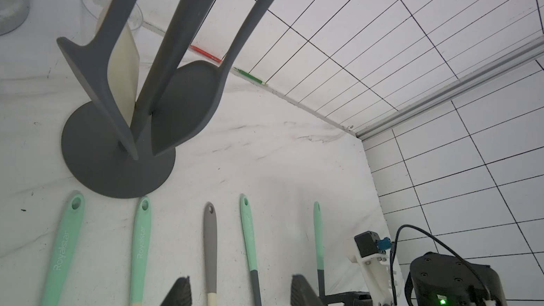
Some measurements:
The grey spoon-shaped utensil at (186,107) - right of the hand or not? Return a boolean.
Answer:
false
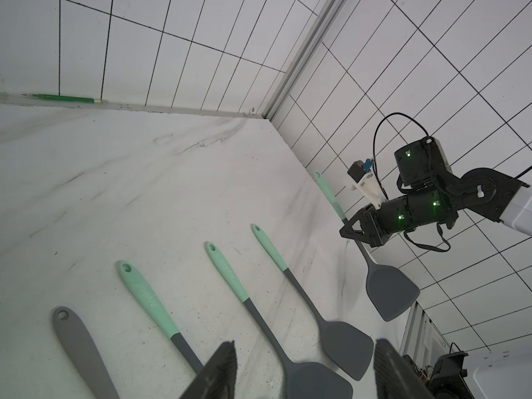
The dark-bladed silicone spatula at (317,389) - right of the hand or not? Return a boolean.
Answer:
true
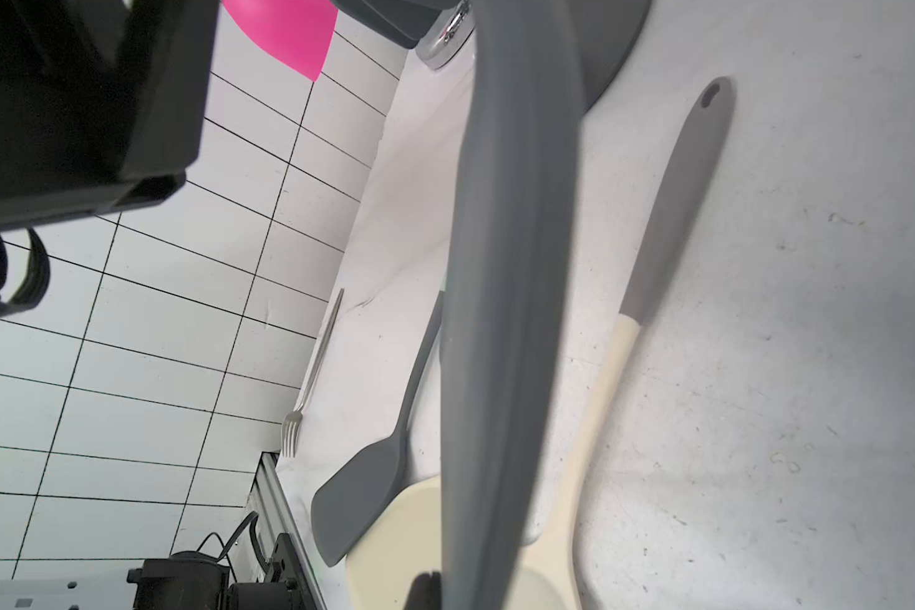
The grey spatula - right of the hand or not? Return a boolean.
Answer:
false
